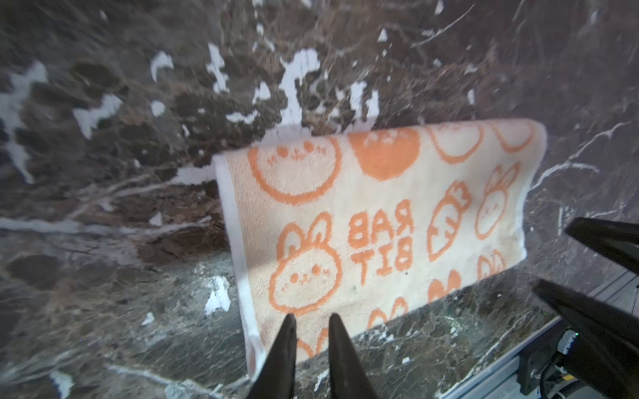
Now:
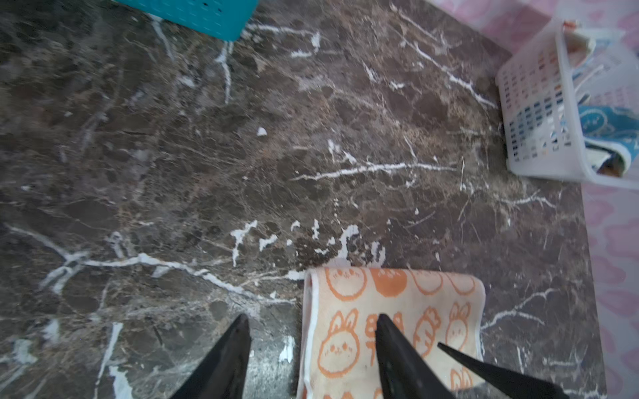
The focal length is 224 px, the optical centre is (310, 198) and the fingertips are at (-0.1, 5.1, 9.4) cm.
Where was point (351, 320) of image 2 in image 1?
[321, 230]
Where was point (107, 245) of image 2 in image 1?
out of view
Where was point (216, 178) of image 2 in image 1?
out of view
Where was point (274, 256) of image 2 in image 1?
[129, 144]
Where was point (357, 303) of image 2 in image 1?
[326, 201]
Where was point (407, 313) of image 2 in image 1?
[419, 198]
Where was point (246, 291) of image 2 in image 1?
[89, 225]
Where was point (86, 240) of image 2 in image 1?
out of view
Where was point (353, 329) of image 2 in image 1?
[327, 243]
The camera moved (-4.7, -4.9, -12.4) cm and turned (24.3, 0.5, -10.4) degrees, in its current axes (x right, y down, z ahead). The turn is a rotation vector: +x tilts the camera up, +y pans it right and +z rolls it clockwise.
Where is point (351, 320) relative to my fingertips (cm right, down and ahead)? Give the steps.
Match in image 1: (321, 230)
Lens distortion: small
Without the rotation = (321, 230) rotated by (-24.3, -0.5, 10.4) degrees = (304, 341)
Shift in x = 304 - 351 = -47 px
Pixels from centre = 304 - 310 = -6 px
Depth = (focal length * move right - pixels from centre * move ahead) / shift = (224 * (-4.7) - (-6) * (-12.4)) / (-47) = (-1052.8 - 74.4) / (-47) = -1127.2 / (-47) = 24.0 cm
Right of the camera ≈ 4.4 cm
Down from the camera ≈ 12.2 cm
Offset = (right, down, depth) - fingertips = (4.4, 12.2, 24.0) - (-0.1, 5.1, 9.4) = (4.5, 7.1, 14.6) cm
Is that point where the fingertips would close? no
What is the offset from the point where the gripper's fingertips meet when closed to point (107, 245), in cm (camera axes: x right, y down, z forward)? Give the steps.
Match in image 1: out of view, so can't triangulate
Depth ≈ 18.2 cm
Right of the camera ≈ -16.5 cm
Down from the camera ≈ 3.5 cm
Offset = (right, down, depth) - fingertips = (-16.5, 3.5, 18.2) - (-0.1, 5.1, 9.4) = (-16.4, -1.6, 8.8) cm
Is that point where the fingertips would close? no
